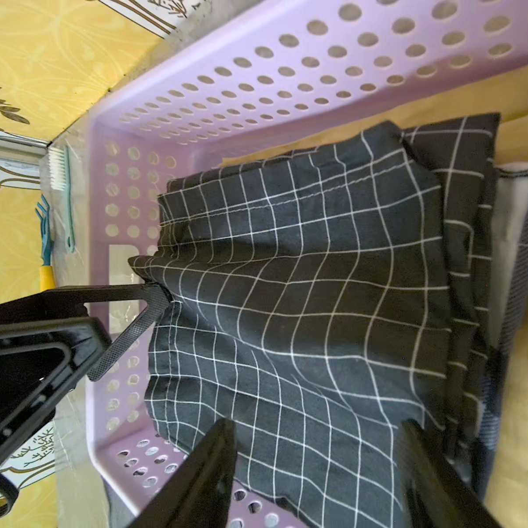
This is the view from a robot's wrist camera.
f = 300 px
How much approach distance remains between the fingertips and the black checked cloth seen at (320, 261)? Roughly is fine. Roughly 6 cm.
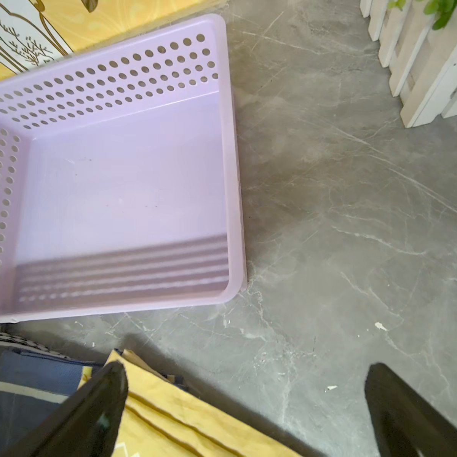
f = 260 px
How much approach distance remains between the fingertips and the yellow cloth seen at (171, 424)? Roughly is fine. Roughly 7 cm.
